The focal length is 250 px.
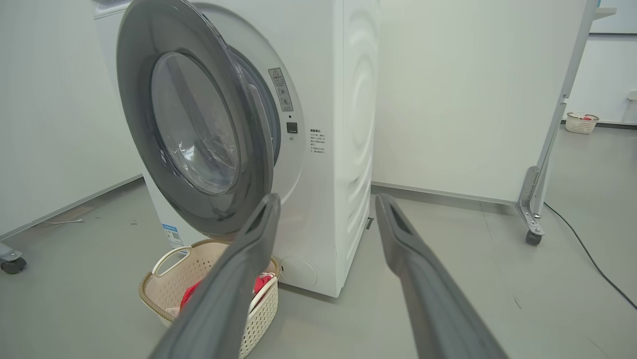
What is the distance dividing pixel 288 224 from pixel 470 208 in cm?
80.9

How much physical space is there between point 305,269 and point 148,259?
1.897 feet

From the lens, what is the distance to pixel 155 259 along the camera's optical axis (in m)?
0.815

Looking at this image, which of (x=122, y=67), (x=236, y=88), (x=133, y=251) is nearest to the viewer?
(x=236, y=88)

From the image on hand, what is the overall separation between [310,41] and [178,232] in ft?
2.134

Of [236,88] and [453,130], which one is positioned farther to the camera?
[453,130]

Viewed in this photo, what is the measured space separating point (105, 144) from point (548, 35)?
1745 mm

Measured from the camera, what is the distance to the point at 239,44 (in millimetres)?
442

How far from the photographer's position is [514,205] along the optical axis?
88.6 cm

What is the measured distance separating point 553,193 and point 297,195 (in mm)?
1205

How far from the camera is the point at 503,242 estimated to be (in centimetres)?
77.9

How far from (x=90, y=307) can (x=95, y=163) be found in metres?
0.765

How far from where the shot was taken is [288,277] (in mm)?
648

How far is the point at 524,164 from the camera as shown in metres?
0.823

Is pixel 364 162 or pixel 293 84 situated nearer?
pixel 293 84

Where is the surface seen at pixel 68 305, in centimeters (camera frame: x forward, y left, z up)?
(63.3, 68.3, -29.3)

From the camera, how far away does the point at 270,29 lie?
0.402m

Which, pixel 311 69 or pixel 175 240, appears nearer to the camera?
pixel 311 69

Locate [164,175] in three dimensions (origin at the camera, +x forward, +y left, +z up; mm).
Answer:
(576, 366, 57)

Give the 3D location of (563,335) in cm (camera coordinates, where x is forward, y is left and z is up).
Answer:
(48.9, -52.3, -29.2)

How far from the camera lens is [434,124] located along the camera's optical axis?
0.890 m

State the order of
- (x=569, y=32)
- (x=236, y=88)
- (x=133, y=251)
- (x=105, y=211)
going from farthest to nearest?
(x=105, y=211)
(x=133, y=251)
(x=569, y=32)
(x=236, y=88)

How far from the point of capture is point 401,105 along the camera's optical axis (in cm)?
90.8
